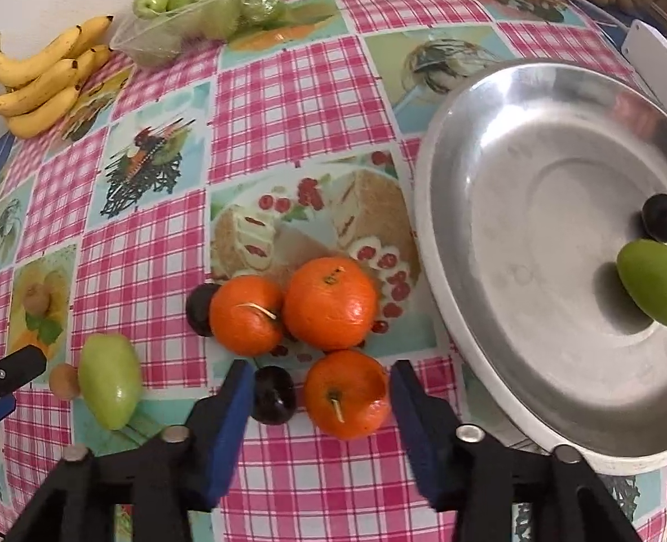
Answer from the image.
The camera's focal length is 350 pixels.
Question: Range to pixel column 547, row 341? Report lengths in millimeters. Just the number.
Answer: 138

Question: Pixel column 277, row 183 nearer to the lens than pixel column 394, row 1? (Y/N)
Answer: Y

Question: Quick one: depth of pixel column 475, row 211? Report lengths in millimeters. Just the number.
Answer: 164

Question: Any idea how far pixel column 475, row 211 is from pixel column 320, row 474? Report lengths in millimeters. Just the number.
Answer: 147

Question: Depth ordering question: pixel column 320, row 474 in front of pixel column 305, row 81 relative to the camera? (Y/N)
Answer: Y

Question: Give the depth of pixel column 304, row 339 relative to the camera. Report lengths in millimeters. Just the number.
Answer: 136

